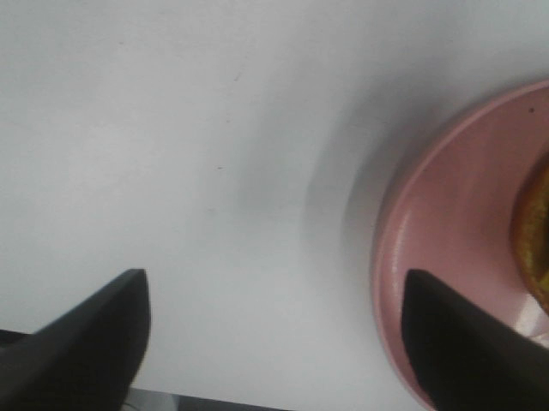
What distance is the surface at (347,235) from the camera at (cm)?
24.0 centimetres.
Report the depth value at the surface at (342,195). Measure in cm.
23.6 centimetres.
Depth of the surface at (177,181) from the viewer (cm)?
22.4 centimetres.
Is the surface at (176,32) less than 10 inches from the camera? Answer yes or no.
Yes.
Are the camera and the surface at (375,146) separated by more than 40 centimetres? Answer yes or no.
No.
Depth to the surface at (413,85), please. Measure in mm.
228 millimetres.
